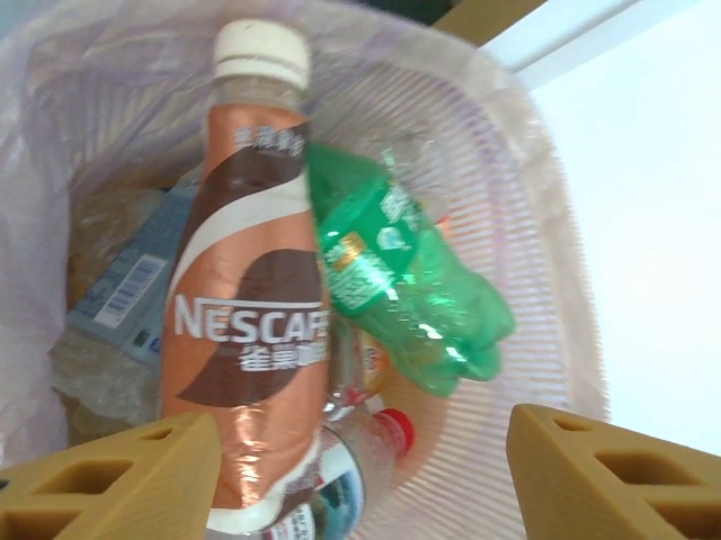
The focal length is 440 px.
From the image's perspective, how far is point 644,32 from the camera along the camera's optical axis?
1.153ft

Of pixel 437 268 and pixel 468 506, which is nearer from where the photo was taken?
pixel 437 268

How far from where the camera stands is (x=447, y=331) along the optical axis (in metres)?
0.192

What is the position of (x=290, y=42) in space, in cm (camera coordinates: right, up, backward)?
(-2.2, 7.6, -14.8)

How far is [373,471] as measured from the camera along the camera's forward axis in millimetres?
231

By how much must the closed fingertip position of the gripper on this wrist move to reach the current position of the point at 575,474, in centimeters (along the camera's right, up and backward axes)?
(3.2, 0.3, 2.8)

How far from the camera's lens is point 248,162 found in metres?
0.139

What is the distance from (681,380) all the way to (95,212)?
628mm

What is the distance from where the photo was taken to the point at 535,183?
229 mm

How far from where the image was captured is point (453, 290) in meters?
0.193

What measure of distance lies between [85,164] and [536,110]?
21.5cm

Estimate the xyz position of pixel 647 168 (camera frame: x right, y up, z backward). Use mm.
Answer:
(274, 93, -410)

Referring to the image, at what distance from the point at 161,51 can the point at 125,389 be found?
0.123 m

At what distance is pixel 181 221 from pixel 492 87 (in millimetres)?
160

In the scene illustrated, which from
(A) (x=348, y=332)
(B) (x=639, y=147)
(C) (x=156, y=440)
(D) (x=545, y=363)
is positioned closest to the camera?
(C) (x=156, y=440)

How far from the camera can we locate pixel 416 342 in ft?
0.630

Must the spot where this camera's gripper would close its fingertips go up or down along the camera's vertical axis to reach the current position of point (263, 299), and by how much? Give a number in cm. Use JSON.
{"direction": "up", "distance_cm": 2.4}

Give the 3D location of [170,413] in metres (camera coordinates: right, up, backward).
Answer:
(-0.056, -0.045, -0.133)

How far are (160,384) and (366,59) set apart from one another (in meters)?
0.153

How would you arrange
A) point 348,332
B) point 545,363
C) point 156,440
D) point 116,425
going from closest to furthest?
point 156,440, point 116,425, point 348,332, point 545,363

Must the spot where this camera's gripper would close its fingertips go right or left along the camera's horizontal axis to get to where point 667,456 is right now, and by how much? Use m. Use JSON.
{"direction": "right", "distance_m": 0.048}

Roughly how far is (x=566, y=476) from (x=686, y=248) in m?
0.467

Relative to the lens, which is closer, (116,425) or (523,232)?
(116,425)

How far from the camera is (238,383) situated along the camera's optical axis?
0.129m

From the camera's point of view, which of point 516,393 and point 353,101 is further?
point 516,393

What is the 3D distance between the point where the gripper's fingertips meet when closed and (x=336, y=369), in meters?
0.115

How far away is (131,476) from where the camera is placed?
6.6 centimetres
